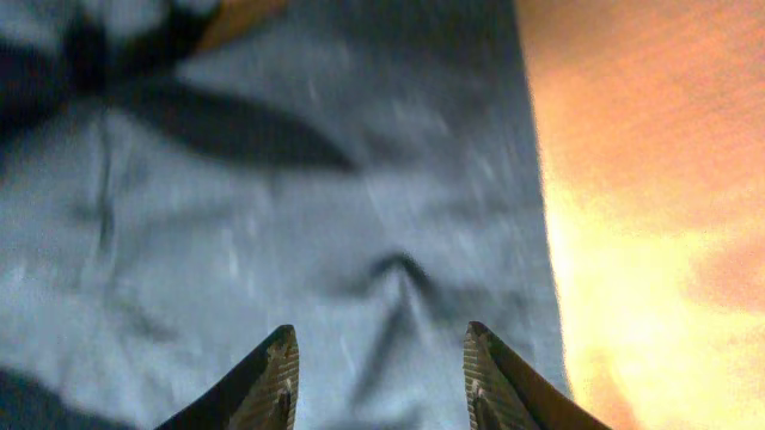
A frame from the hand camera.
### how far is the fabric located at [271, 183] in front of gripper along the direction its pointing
approx. 9 cm

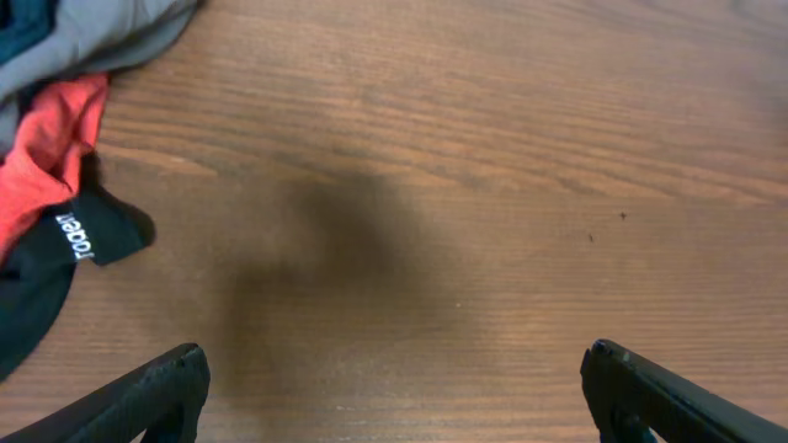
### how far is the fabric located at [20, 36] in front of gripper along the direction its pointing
approx. 16 cm

